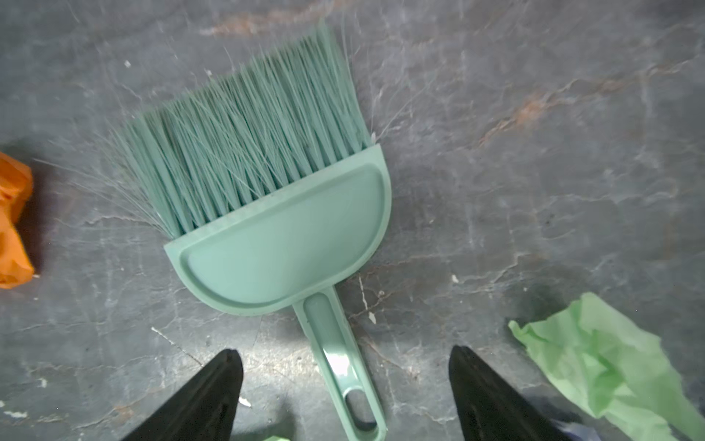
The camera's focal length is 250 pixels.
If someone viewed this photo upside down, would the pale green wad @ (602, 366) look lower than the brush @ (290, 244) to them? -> no
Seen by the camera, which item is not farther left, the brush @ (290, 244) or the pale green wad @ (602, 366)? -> the pale green wad
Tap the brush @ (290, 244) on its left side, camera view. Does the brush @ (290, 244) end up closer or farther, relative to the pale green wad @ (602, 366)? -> closer
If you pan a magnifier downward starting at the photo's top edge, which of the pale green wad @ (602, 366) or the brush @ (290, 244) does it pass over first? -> the brush
